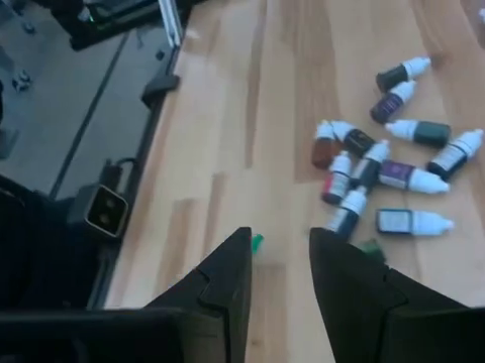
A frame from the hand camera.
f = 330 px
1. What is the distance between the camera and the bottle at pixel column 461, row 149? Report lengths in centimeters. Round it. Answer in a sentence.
Looking through the camera, the bottle at pixel column 461, row 149 is about 24 cm away.
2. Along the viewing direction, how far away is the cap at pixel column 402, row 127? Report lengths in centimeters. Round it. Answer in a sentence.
Seen from the camera, the cap at pixel column 402, row 127 lies at a depth of 27 cm.
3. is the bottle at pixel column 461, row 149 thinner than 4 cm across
yes
